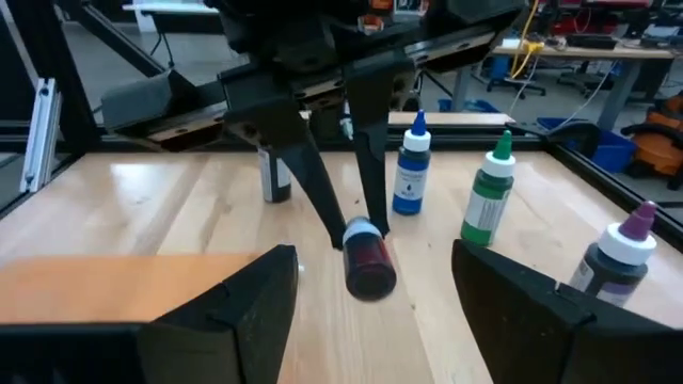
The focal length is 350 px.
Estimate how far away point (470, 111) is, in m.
2.587
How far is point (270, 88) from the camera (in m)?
0.146
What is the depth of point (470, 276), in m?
0.093
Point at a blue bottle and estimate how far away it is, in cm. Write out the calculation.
Pixel: (413, 153)
Edge pixels: (406, 215), (421, 110)
Size in the image = √((421 − 406)² + (215 − 110)²) = 106 px
Real size ≈ 11.7 cm
Depth = focal length × real size ÷ size in the image = 350 × 11.7 ÷ 106 = 38.6 cm
